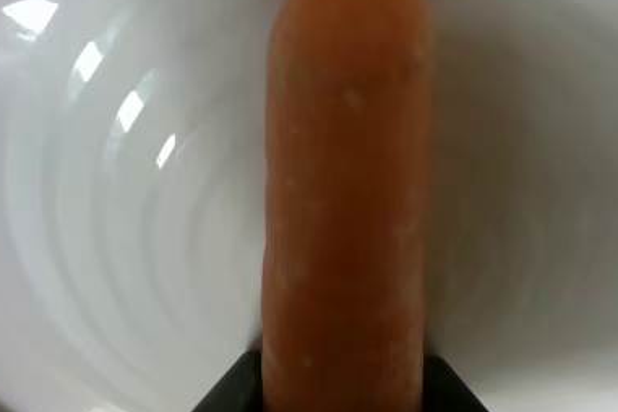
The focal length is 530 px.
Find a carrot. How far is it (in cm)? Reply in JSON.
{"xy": [352, 44], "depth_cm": 6.0}
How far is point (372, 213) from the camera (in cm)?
6.7
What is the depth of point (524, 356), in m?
0.09
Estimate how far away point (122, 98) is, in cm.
6.8
